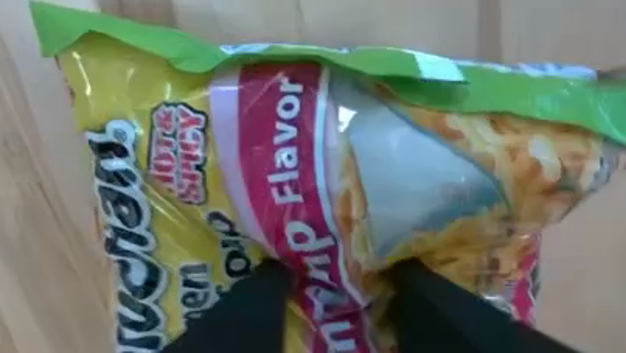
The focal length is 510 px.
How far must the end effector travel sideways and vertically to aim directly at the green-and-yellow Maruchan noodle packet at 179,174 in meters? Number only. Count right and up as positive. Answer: (-0.030, 0.027)
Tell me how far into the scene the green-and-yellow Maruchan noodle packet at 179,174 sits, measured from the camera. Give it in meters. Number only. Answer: 0.092
